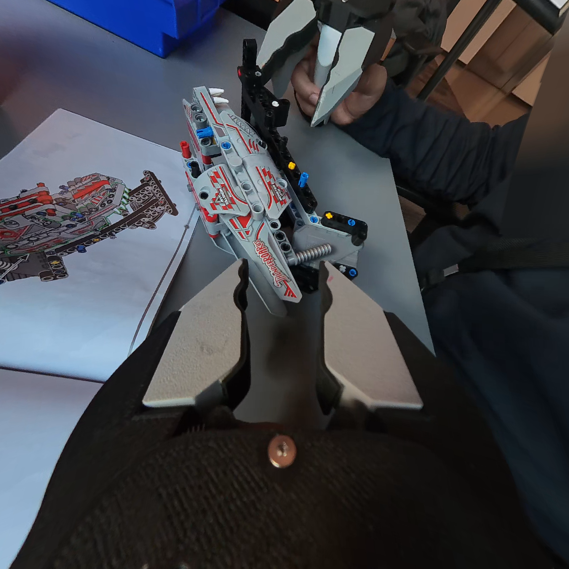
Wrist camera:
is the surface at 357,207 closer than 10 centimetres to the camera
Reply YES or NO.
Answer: NO
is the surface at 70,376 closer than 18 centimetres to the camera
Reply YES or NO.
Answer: YES
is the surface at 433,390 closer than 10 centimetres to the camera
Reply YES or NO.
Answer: YES
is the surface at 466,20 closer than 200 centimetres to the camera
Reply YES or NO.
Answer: NO
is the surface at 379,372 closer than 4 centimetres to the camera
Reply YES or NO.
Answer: NO
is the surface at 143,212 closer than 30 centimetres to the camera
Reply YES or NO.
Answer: YES
